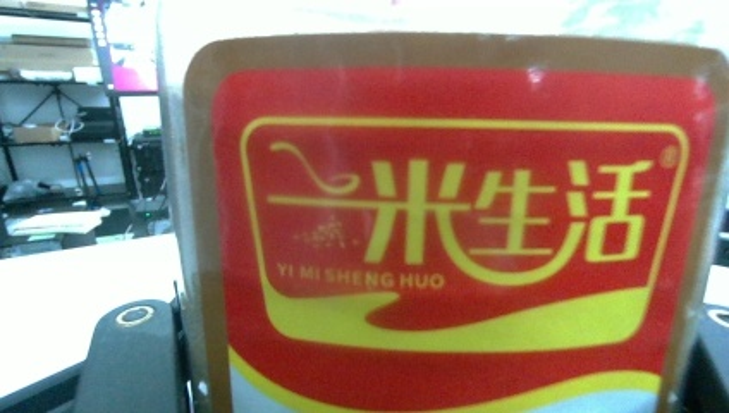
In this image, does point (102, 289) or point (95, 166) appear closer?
point (102, 289)

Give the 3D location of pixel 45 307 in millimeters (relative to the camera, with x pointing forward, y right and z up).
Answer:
(316, -272, -85)

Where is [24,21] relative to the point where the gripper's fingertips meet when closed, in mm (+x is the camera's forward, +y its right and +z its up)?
(2151, -2079, 1136)

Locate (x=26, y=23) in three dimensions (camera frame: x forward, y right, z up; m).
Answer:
(2.272, -2.067, 1.122)

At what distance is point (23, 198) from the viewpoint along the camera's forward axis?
2.23 meters

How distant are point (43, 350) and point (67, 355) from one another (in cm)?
2.1

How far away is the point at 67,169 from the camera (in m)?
2.47

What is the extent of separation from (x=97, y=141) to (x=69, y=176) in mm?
300

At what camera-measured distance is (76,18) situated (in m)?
2.31

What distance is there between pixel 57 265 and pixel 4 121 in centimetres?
304.7

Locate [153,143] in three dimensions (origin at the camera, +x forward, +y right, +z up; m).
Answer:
(2.419, -1.376, 0.413)

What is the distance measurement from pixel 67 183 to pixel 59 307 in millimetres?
2770

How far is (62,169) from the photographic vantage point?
2460 mm

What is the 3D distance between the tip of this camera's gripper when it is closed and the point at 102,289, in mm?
350

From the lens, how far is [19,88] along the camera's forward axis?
2.48 metres

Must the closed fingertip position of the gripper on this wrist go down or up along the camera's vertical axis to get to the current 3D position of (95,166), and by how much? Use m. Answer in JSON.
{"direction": "up", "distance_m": 0.282}

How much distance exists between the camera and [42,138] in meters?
2.39

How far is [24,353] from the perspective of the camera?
26.4cm

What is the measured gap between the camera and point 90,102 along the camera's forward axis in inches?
102.20

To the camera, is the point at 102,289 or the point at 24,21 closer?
the point at 102,289

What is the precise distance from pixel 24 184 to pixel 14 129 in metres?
0.36

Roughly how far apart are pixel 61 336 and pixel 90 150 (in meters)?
2.73

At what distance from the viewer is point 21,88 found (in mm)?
2486
